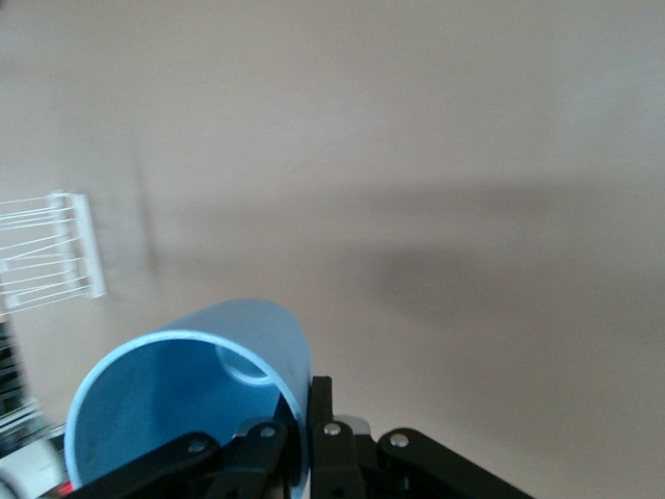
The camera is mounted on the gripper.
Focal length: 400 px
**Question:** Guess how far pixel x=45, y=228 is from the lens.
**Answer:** Approximately 100.7 centimeters.

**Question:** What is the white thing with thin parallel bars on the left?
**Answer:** It looks like part of a white wire rack.

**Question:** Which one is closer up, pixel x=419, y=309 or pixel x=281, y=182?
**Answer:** Pixel x=419, y=309.

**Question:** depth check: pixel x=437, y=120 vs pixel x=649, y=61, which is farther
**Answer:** Pixel x=437, y=120.

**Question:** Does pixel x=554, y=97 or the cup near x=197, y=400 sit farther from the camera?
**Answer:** Pixel x=554, y=97.

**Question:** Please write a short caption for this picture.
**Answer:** A robot gripper holds a blue cup over a plain, glossy surface.

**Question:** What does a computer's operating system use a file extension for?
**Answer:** It helps identify the type of file and which program should open it.

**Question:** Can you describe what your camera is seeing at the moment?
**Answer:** My black gripper is holding a light blue cup tipped on its side above a smooth, shiny beige-grey surface, with part of a white rack and some other clutter at the left edge.

